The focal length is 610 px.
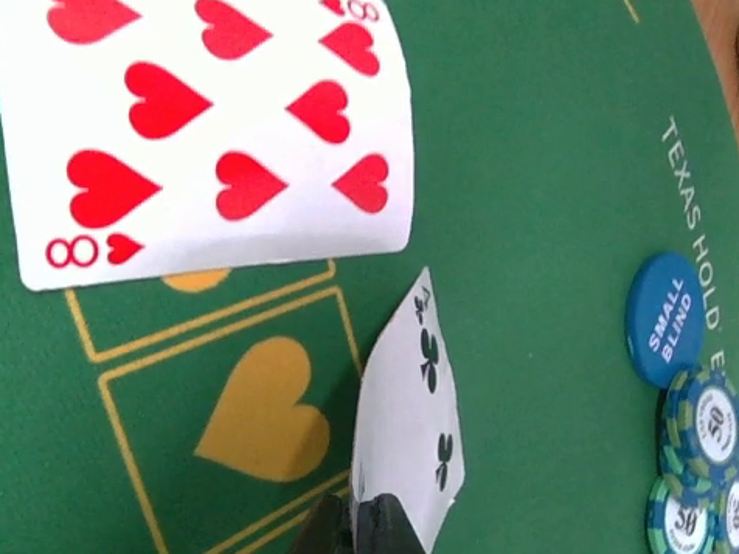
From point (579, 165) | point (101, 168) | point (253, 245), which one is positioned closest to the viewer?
point (101, 168)

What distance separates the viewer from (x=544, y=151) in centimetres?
18.3

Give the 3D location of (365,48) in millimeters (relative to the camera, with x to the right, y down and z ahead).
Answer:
(-1, -51, 138)

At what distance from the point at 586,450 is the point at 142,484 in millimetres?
141

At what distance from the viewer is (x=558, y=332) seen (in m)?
0.186

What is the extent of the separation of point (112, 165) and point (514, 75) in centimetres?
11.7

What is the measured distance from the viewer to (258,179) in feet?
0.397

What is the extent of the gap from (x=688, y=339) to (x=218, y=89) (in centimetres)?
19.2

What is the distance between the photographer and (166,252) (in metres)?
0.112

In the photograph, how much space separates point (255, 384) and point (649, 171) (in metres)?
0.165

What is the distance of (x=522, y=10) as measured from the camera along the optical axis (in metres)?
0.178

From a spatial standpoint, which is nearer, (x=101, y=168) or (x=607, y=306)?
(x=101, y=168)

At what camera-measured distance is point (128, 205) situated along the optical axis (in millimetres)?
107

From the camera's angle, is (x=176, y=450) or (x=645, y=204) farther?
(x=645, y=204)

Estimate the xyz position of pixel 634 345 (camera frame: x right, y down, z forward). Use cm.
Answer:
(8.9, 2.3, 20.6)

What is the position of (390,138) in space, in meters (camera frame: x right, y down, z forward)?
(0.005, -0.031, 0.140)

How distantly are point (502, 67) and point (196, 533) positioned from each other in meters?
0.141

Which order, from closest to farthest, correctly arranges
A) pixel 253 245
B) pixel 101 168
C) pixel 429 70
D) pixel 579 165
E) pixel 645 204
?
1. pixel 101 168
2. pixel 253 245
3. pixel 429 70
4. pixel 579 165
5. pixel 645 204

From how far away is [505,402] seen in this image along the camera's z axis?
171 mm

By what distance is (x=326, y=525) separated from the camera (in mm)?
78

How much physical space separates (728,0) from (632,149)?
0.105m

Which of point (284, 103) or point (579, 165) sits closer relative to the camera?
point (284, 103)

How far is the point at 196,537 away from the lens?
0.116 m
